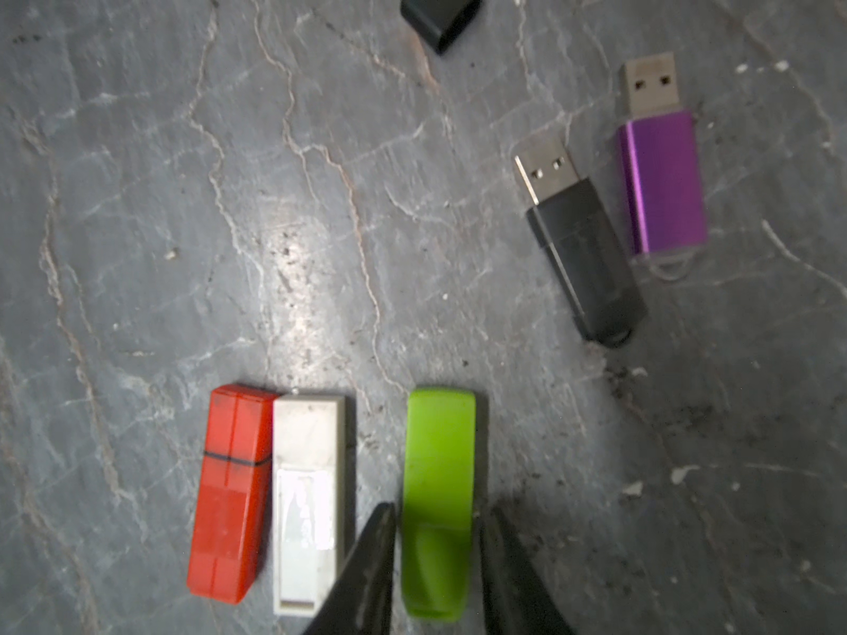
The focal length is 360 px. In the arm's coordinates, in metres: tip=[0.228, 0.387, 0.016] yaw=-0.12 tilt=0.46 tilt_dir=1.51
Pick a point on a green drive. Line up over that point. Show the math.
Green drive: at (439, 440)
Where the gripper would land: (444, 521)
Gap right in the picture ≈ -0.001 m
Gap up in the picture ≈ 0.022 m
Picture right, in the arm's axes = (cos(yaw), sin(yaw)) = (cos(-0.12), sin(-0.12)) = (0.993, -0.120)
Picture up, in the arm's axes = (-sin(yaw), cos(yaw)) = (0.120, 0.993)
Move = gap right * picture right + gap up * picture up = -0.001 * (0.993, -0.120) + 0.022 * (0.120, 0.993) = (0.002, 0.022) m
Goal = tip + move = (0.228, 0.387) + (0.002, 0.022) = (0.230, 0.409) m
Distance to move = sqrt(0.002^2 + 0.022^2) = 0.022 m
Already lined up (within 0.02 m)? 0.022 >= 0.02, so no
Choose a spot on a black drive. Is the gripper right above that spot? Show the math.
Black drive: at (586, 259)
Where the gripper would land: (444, 521)
Gap right in the picture ≈ 0.036 m
Gap up in the picture ≈ 0.065 m
Picture right, in the arm's axes = (cos(yaw), sin(yaw)) = (cos(-0.12), sin(-0.12)) = (0.993, -0.120)
Picture up, in the arm's axes = (-sin(yaw), cos(yaw)) = (0.120, 0.993)
Move = gap right * picture right + gap up * picture up = 0.036 * (0.993, -0.120) + 0.065 * (0.120, 0.993) = (0.044, 0.060) m
Goal = tip + move = (0.228, 0.387) + (0.044, 0.060) = (0.272, 0.447) m
Distance to move = sqrt(0.044^2 + 0.060^2) = 0.074 m
Lined up (within 0.02 m)? 0.074 >= 0.02, so no
